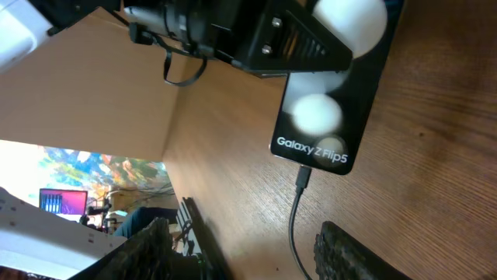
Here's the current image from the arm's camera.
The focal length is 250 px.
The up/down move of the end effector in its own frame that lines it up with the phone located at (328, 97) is 2 centimeters up.
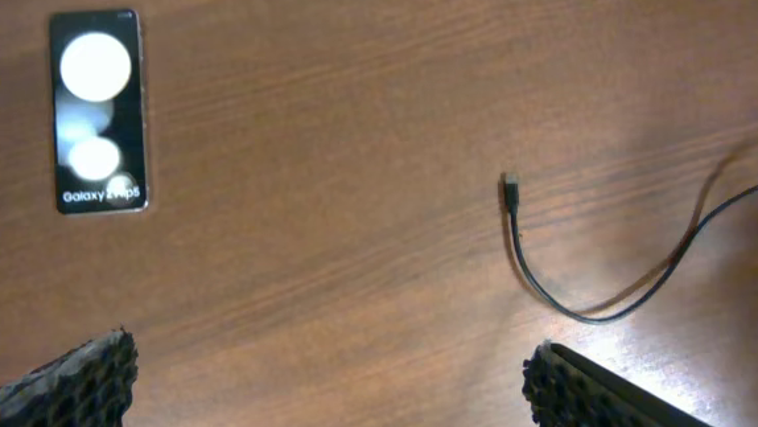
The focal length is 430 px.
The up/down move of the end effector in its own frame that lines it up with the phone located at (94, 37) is 5 centimeters up.
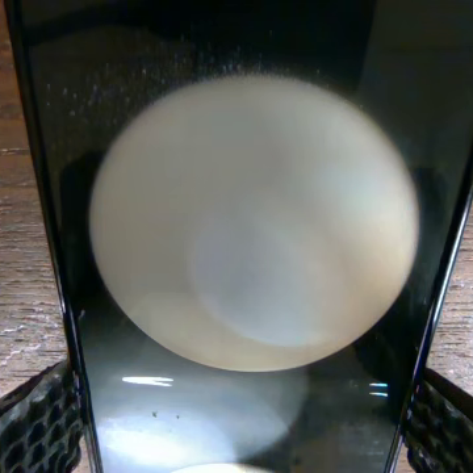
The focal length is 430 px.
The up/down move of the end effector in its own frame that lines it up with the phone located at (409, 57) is 7 centimeters up.
